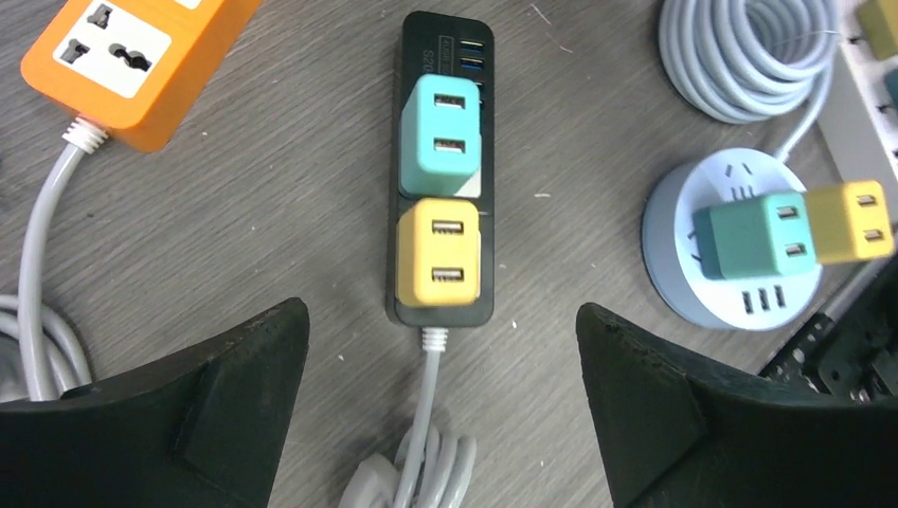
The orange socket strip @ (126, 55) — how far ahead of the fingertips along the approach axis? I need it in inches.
4.5 inches
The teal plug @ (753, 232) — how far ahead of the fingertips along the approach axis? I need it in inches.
2.7 inches
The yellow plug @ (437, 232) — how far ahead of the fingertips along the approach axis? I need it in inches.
1.4 inches
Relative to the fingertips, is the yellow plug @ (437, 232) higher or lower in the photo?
Higher
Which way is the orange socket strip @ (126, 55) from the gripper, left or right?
Left
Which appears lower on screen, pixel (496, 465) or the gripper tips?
Pixel (496, 465)
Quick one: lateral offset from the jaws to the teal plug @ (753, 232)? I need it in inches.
5.9 inches to the right
